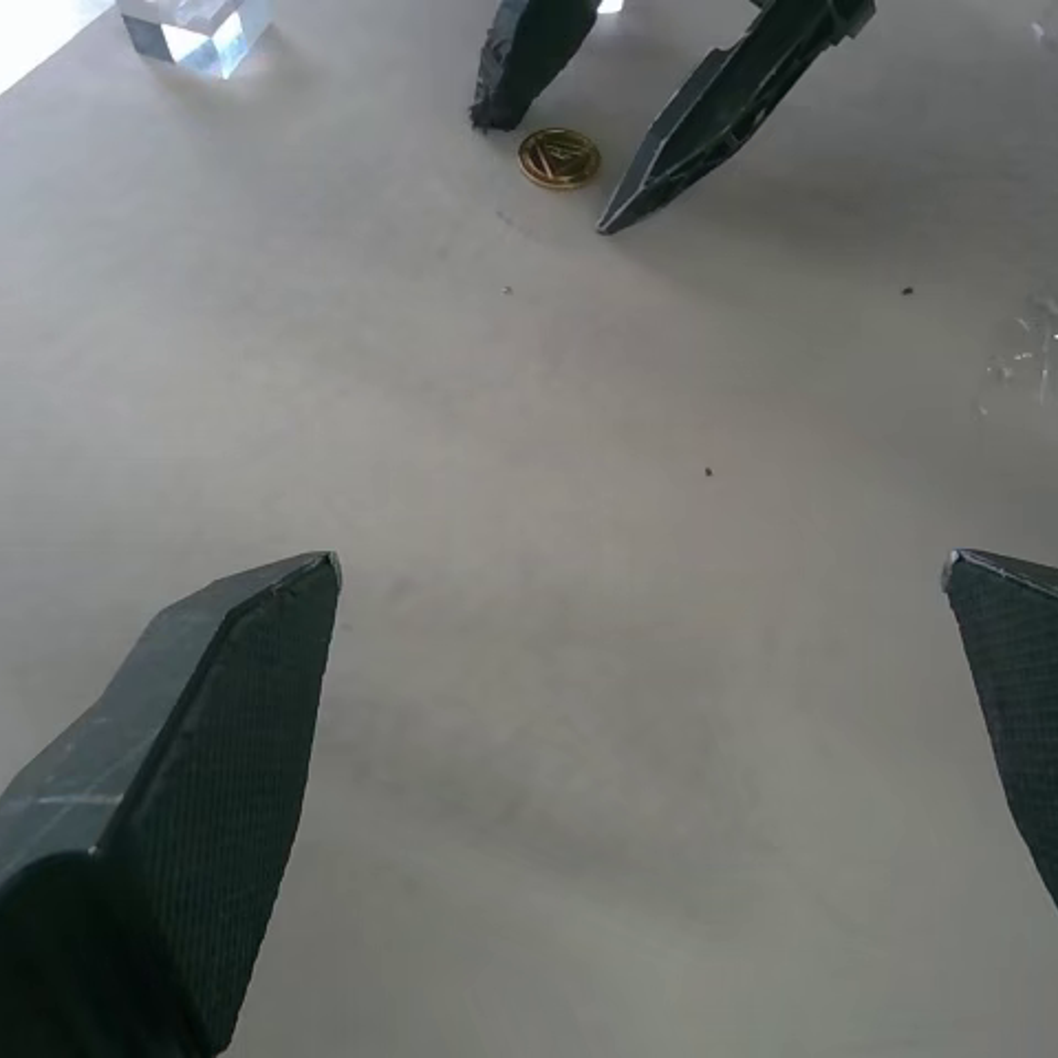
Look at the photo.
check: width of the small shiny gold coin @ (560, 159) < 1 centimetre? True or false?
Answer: false
